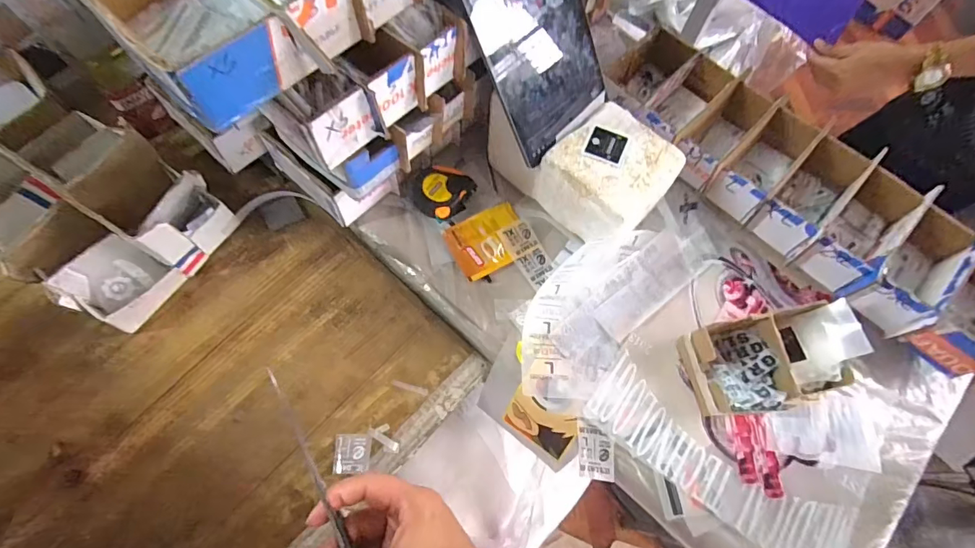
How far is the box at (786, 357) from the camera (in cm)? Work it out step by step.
Edge pixels: (683, 378), (868, 339)
Physical size: about 23.3 cm
Apparent size = sqrt((868 - 683)^2 + (378 - 339)^2) = 189 px
Focal length: about 470 px
Distance = focal length * physical size / apparent size = 470 * 23.3 / 189 = 57.9 cm
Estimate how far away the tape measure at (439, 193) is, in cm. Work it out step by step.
Edge pixels: (409, 189), (476, 189)
Physical size: about 9.5 cm
Apparent size = 476 - 409 = 67 px
Distance = focal length * physical size / apparent size = 470 * 9.5 / 67 = 66.6 cm
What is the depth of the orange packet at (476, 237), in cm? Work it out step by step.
Edge pixels: (448, 250), (518, 216)
Physical size: about 10.8 cm
Apparent size = sqrt((518 - 448)^2 + (250 - 216)^2) = 78 px
Distance = focal length * physical size / apparent size = 470 * 10.8 / 78 = 65.1 cm
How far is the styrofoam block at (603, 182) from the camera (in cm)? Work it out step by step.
Edge pixels: (646, 125), (561, 224)
Physical size: about 17.8 cm
Apparent size = sqrt((646 - 561)^2 + (224 - 125)^2) = 130 px
Distance = focal length * physical size / apparent size = 470 * 17.8 / 130 = 64.4 cm
